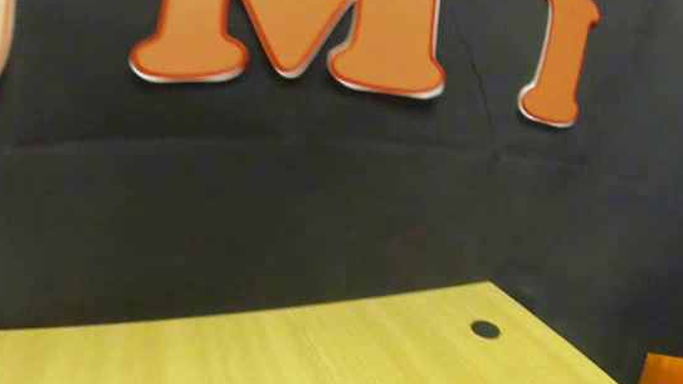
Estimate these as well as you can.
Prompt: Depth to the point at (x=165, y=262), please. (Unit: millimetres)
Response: Roughly 491 millimetres

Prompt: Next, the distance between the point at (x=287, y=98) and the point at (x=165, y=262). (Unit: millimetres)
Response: Roughly 289 millimetres

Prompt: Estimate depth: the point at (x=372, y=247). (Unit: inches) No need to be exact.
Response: Roughly 24 inches

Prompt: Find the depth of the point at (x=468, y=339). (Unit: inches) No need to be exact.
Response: Roughly 23 inches

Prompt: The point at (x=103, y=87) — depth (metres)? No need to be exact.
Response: Roughly 0.38 metres

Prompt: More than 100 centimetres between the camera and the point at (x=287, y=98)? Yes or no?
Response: No

